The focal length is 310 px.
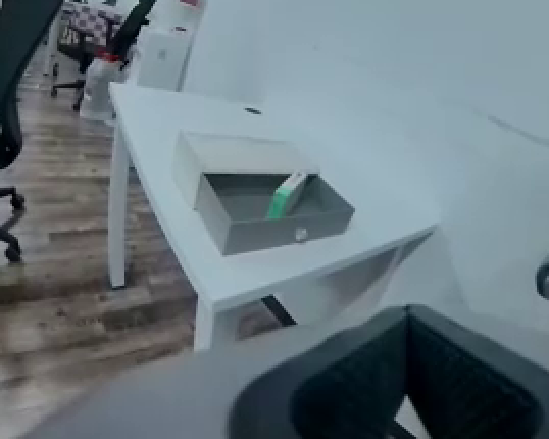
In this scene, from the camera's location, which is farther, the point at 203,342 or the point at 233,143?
the point at 233,143

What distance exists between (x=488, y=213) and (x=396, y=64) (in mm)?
498

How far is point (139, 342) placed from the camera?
3.726ft

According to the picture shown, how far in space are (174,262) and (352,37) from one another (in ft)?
4.012

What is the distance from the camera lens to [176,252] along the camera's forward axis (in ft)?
1.475

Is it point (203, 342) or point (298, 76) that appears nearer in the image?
point (203, 342)

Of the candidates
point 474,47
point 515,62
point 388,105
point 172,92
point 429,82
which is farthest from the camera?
point 172,92

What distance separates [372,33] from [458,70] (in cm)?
33.1

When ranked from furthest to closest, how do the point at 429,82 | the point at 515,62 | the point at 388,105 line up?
the point at 388,105 > the point at 429,82 > the point at 515,62

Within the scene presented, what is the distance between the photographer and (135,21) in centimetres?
212.2

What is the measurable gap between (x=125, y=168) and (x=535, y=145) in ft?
3.949

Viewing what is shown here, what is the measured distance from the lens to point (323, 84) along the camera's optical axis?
3.282ft

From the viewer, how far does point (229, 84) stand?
60.36 inches

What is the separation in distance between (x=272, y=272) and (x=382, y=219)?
33.5 centimetres

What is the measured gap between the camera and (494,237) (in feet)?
1.968

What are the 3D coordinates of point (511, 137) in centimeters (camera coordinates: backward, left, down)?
(-53.0, -51.9, -17.4)

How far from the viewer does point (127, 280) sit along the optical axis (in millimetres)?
1349

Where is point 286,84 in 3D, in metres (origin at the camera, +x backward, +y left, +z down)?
(-1.165, -0.024, -0.523)

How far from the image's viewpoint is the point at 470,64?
0.577m

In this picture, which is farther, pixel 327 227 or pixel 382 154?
pixel 382 154

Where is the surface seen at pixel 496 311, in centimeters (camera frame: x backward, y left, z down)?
(-61.9, -51.5, 25.4)

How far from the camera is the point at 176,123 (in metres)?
0.828

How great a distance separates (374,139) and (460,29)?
15.81 inches
